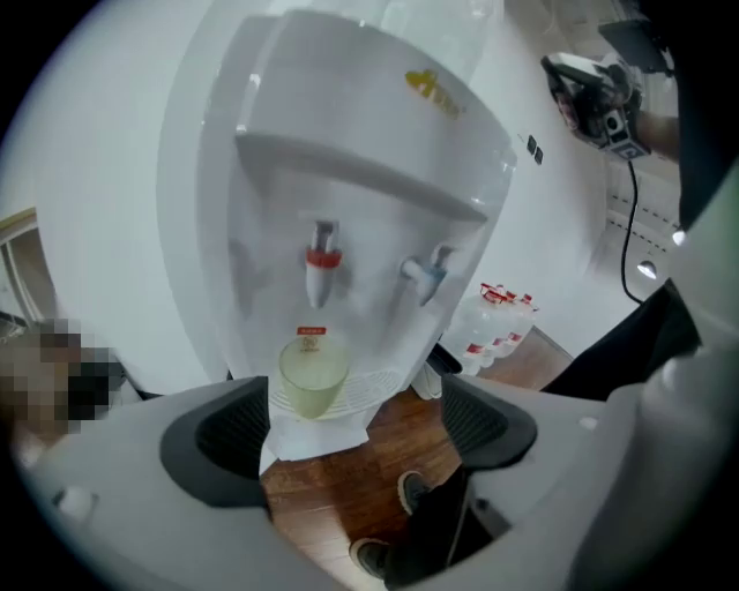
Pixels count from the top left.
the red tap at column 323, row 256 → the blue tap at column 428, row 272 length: 118 mm
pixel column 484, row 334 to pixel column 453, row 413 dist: 1141 mm
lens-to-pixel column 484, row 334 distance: 968 mm
